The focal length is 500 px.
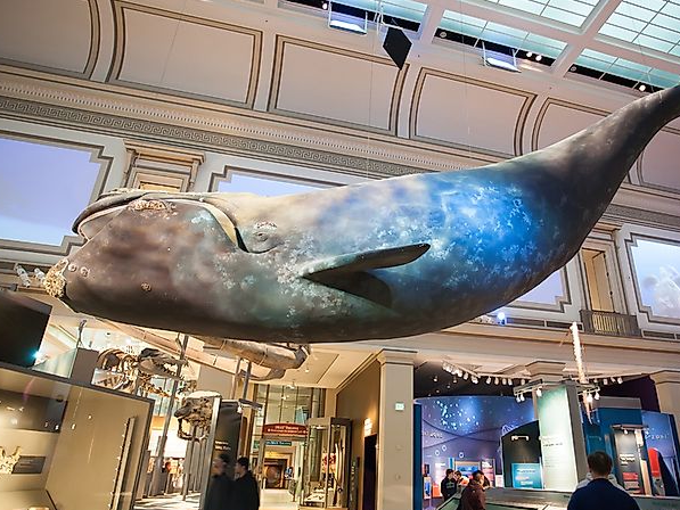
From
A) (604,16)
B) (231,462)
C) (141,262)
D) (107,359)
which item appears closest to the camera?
(141,262)

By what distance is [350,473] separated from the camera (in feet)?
46.7

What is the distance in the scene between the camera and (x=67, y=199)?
1150 centimetres

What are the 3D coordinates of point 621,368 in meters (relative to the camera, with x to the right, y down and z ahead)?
(7.56, 3.04, 12.59)

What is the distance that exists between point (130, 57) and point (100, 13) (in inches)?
41.1

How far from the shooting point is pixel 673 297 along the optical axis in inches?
529

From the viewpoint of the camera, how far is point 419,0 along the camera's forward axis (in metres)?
11.0

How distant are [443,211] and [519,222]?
0.17 m

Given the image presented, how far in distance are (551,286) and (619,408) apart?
11.5ft

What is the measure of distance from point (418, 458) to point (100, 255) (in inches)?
469

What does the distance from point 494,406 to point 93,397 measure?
49.9 ft

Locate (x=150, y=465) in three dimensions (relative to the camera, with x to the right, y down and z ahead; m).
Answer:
(-4.17, 4.70, 11.57)

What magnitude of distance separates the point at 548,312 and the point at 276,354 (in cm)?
983

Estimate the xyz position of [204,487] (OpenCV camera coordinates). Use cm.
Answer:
(-174, 305, 668)

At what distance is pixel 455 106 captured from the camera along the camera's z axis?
13.7 meters

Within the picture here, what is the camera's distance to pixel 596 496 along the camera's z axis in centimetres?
290

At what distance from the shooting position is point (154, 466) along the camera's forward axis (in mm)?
9963

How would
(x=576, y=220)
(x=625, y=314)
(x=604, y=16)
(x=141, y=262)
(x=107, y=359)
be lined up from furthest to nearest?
(x=625, y=314) → (x=604, y=16) → (x=107, y=359) → (x=576, y=220) → (x=141, y=262)

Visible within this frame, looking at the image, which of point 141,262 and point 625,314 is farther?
point 625,314

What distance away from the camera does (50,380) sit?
11.0 feet

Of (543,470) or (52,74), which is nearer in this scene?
(543,470)

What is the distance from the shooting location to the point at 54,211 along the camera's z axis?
37.2 feet
